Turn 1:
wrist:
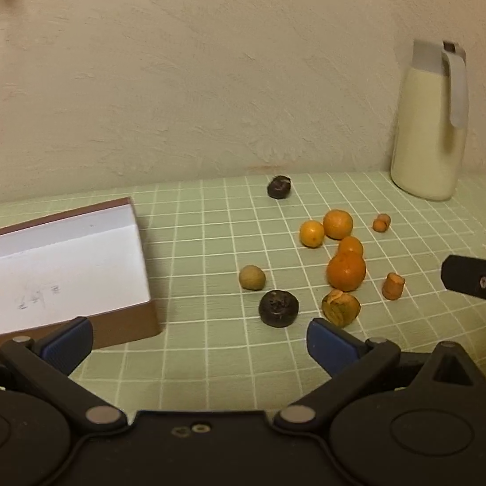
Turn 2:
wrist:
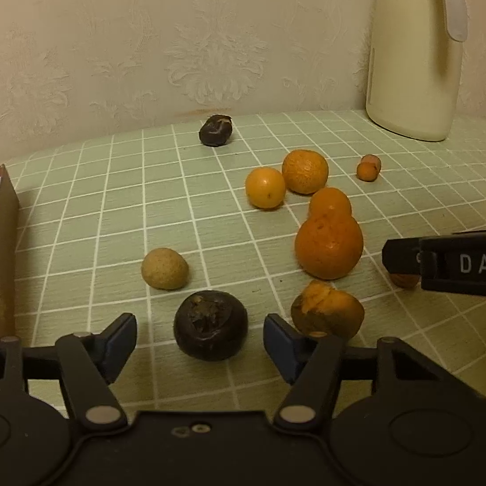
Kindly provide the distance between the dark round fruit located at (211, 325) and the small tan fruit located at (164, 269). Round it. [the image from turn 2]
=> Best guess: 0.05 meters.
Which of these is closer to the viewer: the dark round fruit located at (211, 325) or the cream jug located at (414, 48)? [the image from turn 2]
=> The dark round fruit.
